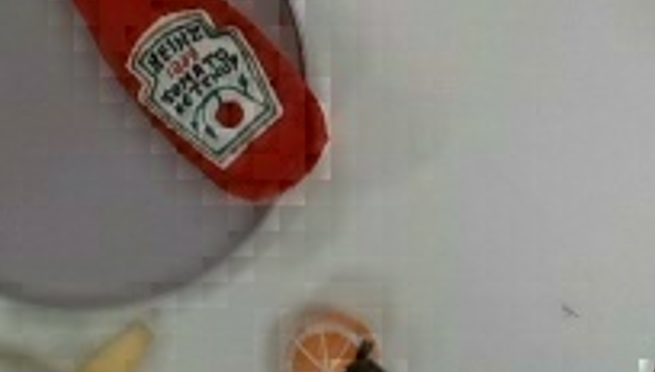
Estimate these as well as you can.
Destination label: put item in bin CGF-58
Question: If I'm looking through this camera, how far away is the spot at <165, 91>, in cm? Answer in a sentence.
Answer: The distance from the camera to the spot at <165, 91> is 46.9 cm.

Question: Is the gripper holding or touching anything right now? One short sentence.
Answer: No gripper is clearly visible, and nothing can be seen being held.

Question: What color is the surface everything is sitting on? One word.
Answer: White

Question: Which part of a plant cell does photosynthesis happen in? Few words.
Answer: The chloroplasts

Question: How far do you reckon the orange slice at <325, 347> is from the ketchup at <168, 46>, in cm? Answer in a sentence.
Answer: Measured in 3D, the distance from the orange slice at <325, 347> to the ketchup at <168, 46> is 18.7 cm.

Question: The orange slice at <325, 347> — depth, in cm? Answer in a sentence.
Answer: The picture puts the orange slice at <325, 347> at a depth of 54.3 cm.

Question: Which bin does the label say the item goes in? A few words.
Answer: Bin CGF-58

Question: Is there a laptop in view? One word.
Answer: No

